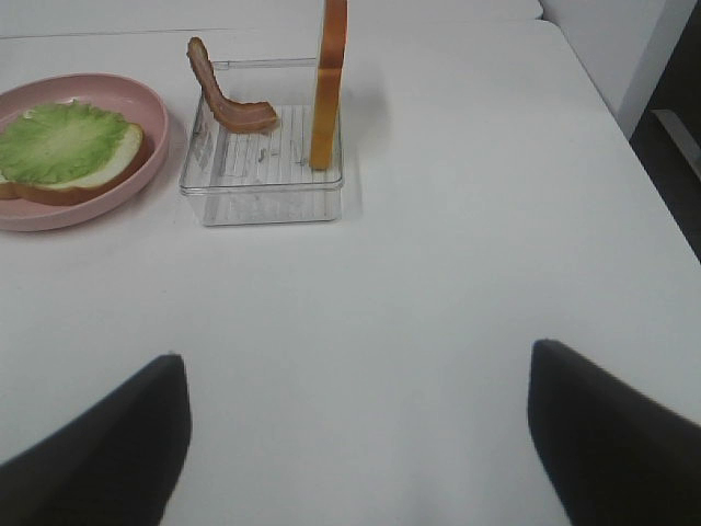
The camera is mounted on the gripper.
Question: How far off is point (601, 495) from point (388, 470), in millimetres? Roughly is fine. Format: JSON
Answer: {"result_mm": 265}

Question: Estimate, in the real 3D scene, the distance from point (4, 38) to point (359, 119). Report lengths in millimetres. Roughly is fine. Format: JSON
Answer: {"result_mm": 466}

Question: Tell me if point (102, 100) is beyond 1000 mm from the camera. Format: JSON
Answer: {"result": false}

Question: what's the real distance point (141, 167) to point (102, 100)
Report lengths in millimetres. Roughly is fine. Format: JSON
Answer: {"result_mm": 123}

